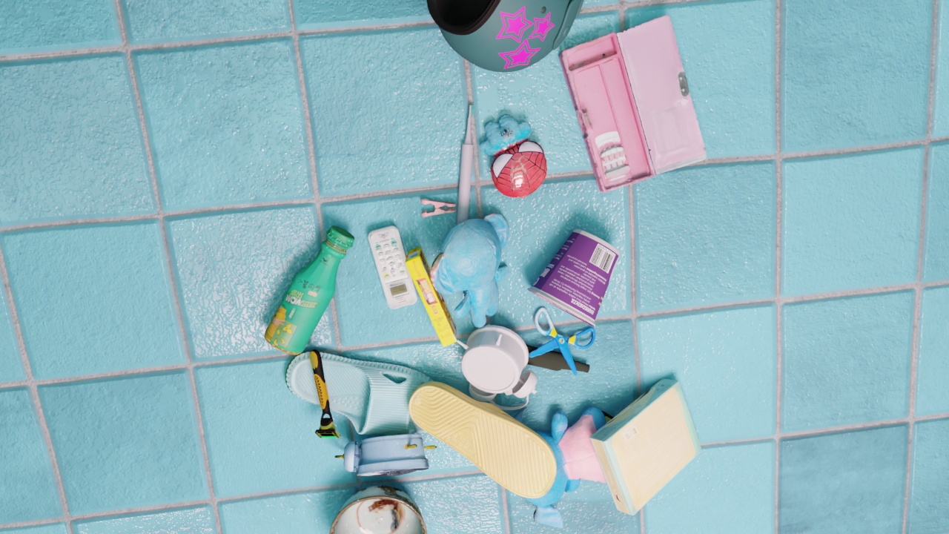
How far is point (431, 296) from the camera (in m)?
1.073
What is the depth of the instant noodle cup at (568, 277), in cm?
108.6
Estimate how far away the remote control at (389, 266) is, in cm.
109.7
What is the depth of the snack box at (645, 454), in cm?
113.7
